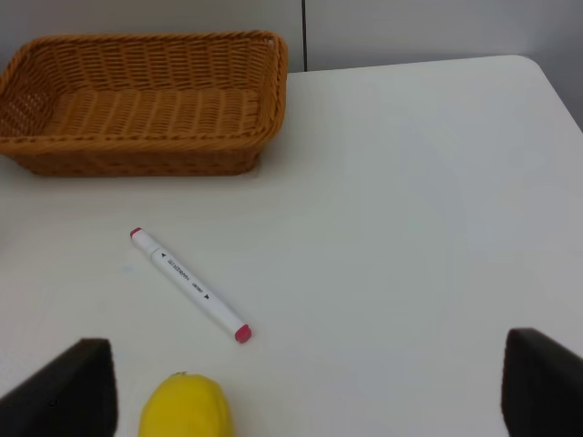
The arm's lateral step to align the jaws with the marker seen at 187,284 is 86 mm to the left.
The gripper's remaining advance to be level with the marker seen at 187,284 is 287 mm.
